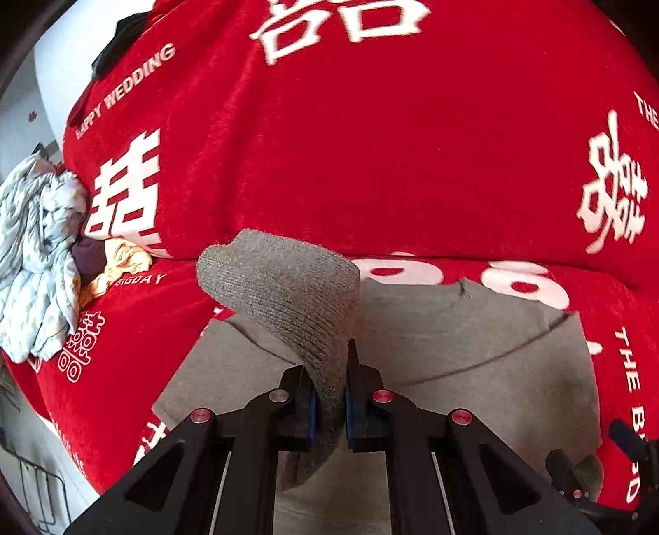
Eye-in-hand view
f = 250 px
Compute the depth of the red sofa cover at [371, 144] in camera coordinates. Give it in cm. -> 24.5 cm
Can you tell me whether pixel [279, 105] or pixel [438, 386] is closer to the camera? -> pixel [438, 386]
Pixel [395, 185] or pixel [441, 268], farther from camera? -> pixel [441, 268]
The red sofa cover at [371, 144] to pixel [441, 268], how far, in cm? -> 19.0 cm
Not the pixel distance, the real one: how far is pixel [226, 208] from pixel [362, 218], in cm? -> 20.4 cm
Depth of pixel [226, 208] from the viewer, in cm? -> 35.0 cm
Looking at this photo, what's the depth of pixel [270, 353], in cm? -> 26.3 cm
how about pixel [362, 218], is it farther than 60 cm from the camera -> no
